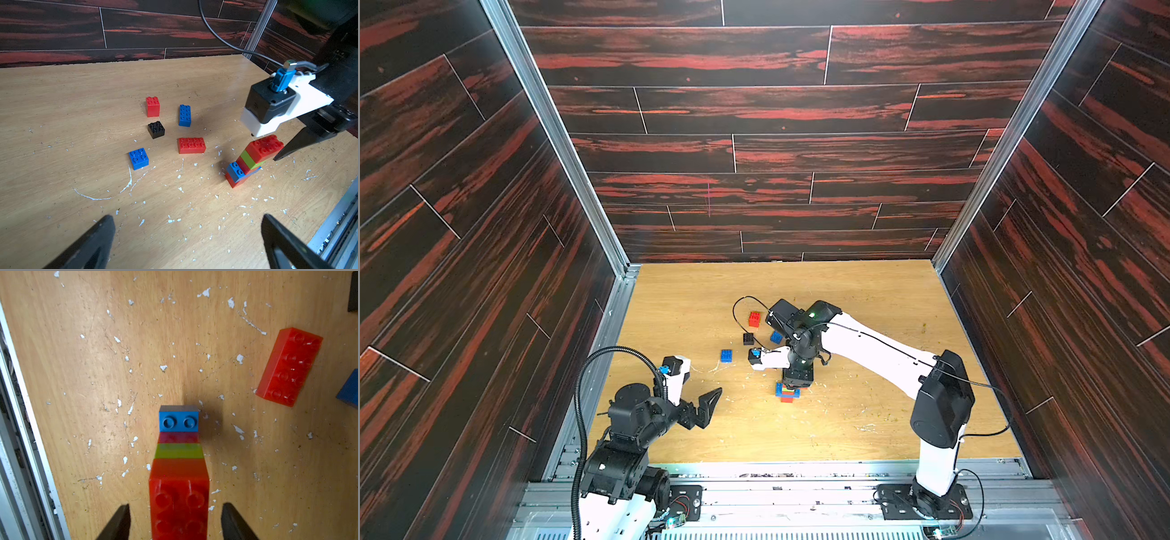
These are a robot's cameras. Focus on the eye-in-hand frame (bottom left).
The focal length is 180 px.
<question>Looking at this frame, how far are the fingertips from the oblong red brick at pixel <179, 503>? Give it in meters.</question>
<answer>0.009 m</answer>
